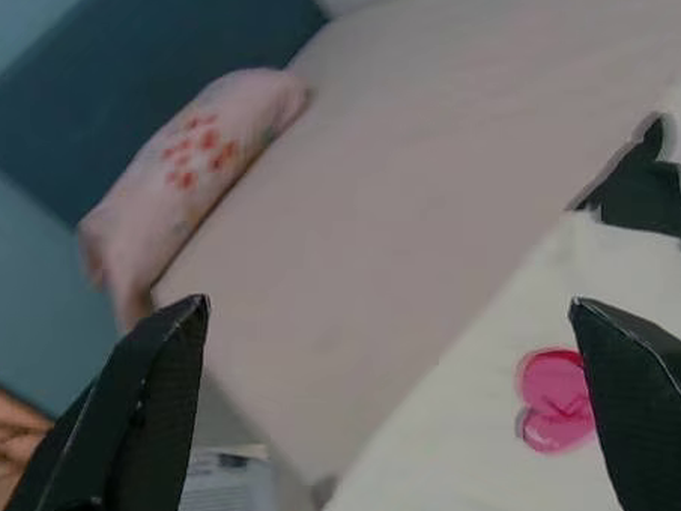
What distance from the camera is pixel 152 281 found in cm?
114.8

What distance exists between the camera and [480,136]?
802 millimetres

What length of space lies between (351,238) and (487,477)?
0.455 metres

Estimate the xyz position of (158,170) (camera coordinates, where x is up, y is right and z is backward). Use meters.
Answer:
(0.164, -0.348, -1.168)

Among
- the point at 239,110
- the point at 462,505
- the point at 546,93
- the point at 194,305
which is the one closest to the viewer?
the point at 194,305

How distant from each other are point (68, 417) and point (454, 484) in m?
0.381

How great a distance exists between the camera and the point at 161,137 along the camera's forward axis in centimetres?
122.3

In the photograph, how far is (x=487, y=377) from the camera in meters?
0.459

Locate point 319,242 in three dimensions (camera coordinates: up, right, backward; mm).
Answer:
(19, -29, -844)

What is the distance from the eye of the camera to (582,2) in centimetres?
83.7

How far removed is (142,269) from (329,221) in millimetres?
456

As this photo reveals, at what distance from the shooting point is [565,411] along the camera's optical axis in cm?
39.4

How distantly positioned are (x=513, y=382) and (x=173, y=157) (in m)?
0.895

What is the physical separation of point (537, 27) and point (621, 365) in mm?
865

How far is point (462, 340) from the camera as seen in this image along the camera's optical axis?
0.505 metres

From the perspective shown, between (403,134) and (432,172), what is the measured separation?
0.104 metres

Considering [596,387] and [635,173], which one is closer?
[596,387]

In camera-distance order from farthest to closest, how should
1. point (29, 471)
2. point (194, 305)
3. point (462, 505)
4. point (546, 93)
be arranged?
point (546, 93) → point (462, 505) → point (194, 305) → point (29, 471)

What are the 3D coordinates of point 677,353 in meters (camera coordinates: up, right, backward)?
(-0.014, 0.047, -0.086)

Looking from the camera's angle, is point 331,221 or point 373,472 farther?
point 331,221

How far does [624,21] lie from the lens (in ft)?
2.571

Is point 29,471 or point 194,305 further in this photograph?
point 194,305

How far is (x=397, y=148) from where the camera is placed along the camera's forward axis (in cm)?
87.2
